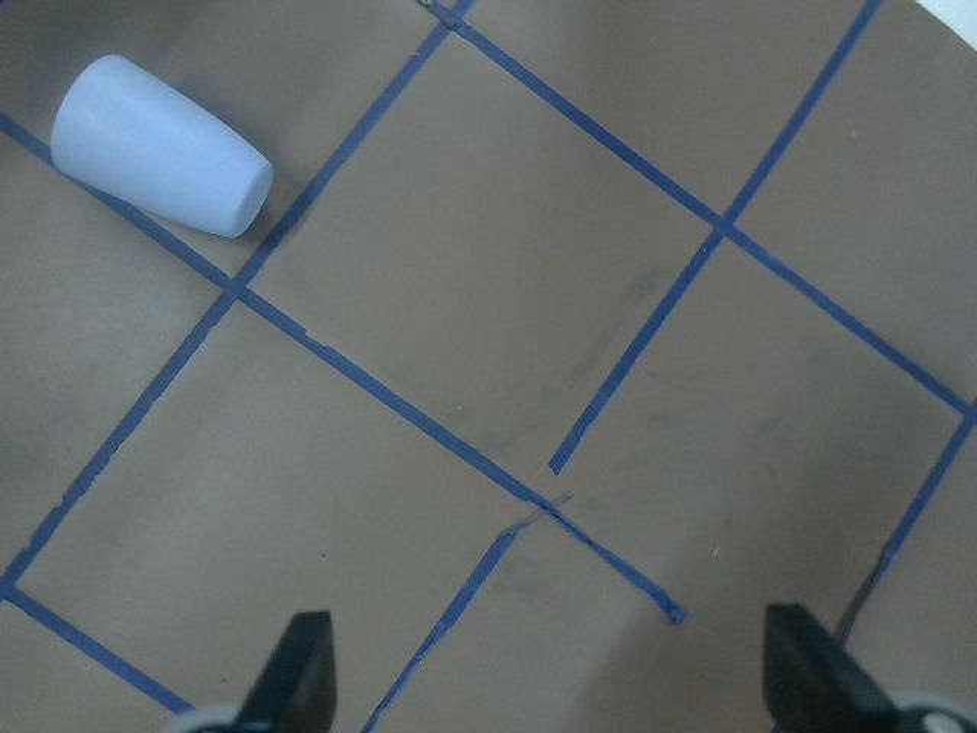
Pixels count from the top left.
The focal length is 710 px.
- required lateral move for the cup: left
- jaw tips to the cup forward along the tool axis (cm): 25.3
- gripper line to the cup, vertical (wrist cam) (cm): 16.3 up
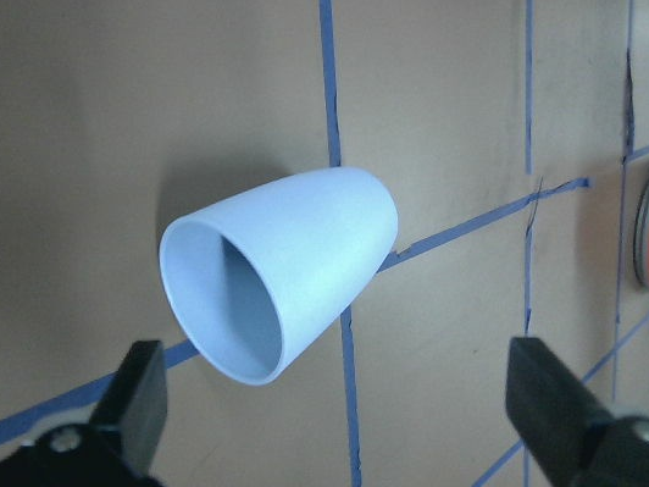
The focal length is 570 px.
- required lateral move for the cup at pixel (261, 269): left
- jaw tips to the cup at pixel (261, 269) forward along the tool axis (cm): 6.2
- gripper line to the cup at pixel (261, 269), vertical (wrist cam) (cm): 0.4 up
